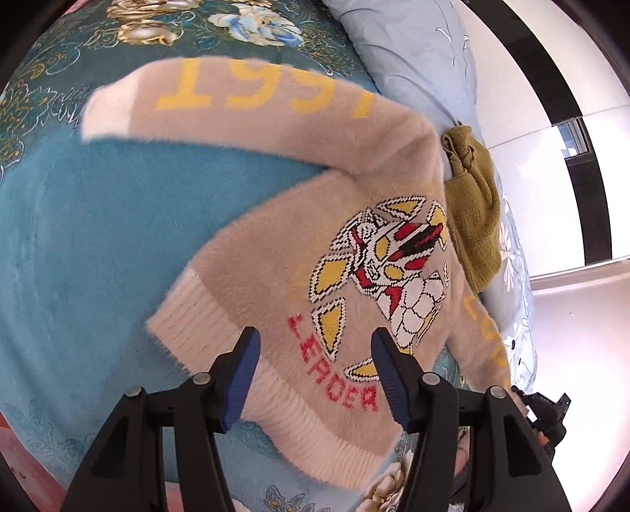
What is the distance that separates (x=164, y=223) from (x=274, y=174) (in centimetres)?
12.3

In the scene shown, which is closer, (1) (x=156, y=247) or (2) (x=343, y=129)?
(1) (x=156, y=247)

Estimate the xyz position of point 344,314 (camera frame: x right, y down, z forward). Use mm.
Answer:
(33, 45, 251)

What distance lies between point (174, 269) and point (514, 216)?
190.2 centimetres

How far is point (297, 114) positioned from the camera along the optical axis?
0.767 feet

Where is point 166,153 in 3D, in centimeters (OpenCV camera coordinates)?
(-13.5, -10.8, 17.4)

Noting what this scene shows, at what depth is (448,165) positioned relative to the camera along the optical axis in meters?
0.443

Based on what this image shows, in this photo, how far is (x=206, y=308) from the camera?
17.7cm

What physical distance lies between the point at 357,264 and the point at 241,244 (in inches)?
5.30

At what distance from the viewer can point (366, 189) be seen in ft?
0.994

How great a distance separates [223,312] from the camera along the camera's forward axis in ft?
0.606

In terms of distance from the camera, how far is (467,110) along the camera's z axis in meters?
0.482

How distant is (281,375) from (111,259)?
0.172 meters

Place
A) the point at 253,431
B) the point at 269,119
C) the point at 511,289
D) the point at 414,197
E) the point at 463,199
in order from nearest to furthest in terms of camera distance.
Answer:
the point at 253,431, the point at 269,119, the point at 414,197, the point at 463,199, the point at 511,289

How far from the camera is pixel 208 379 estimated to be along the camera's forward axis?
73 millimetres

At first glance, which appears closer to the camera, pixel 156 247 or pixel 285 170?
pixel 156 247

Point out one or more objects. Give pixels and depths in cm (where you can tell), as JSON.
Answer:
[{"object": "fuzzy beige sweater", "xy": [315, 252], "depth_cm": 24.7}, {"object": "floral blanket", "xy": [79, 236]}]

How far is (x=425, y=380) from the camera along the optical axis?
7.3 cm
